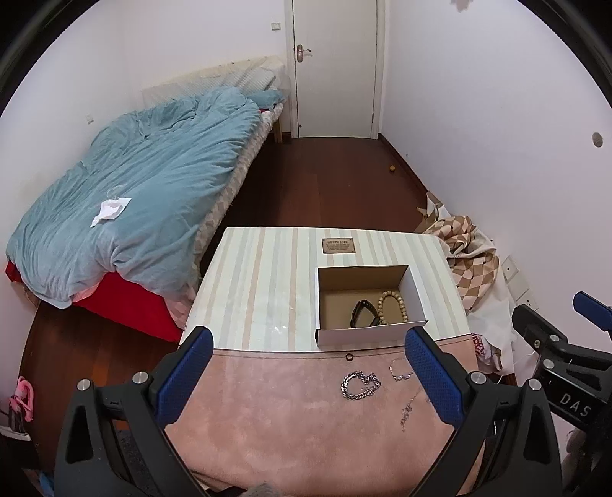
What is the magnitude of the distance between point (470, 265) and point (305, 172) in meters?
1.340

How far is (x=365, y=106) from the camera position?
1.995 m

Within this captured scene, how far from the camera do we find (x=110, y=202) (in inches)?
16.71

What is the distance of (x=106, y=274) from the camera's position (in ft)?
1.467

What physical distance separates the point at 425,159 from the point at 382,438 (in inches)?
63.65

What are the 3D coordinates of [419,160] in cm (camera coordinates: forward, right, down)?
(147.2, 82.0, -72.2)

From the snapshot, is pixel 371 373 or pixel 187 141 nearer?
pixel 371 373

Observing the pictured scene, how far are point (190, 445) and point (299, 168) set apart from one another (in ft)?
6.056

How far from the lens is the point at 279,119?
6.952 feet

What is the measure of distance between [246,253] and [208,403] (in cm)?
34.2

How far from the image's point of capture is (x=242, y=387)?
1.098 ft

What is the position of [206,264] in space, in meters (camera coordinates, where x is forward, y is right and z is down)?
(0.669, -0.308, 0.015)

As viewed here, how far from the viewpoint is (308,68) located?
169.5cm

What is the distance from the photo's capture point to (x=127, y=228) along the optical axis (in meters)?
0.397

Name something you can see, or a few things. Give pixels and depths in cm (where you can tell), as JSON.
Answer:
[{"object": "fine necklace", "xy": [407, 411]}, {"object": "blue duvet", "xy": [134, 184]}, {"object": "small ring", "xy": [348, 356]}, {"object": "wooden bead bracelet", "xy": [394, 306]}, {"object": "table", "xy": [268, 275], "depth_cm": 49.3}, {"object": "chunky silver chain", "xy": [362, 384]}]

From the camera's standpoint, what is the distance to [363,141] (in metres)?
2.220

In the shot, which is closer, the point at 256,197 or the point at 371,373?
the point at 371,373

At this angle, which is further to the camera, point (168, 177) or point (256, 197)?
point (256, 197)
